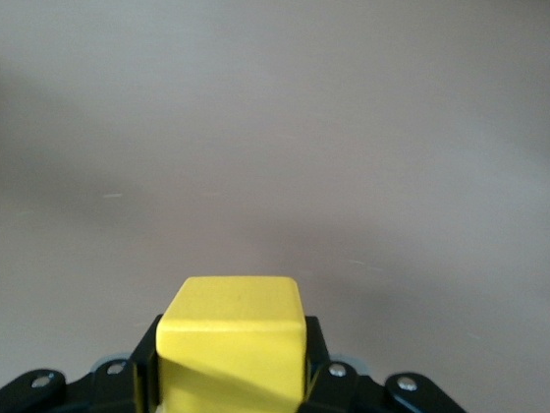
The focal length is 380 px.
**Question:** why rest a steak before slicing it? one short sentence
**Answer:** Resting helps the meat hold on to its juices when it's cut.

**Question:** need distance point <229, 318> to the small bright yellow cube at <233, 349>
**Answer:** The distance is about 1.0 centimeters.

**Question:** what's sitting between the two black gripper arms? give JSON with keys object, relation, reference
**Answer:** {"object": "yellow block", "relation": "between", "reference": "black gripper arms"}

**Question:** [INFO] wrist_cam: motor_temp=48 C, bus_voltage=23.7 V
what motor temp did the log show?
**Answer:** 48 C

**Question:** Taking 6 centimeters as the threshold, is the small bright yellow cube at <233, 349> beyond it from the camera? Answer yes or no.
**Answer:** Yes.

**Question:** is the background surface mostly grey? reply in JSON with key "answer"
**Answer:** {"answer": "yes"}

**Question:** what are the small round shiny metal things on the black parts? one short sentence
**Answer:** They are screw heads.

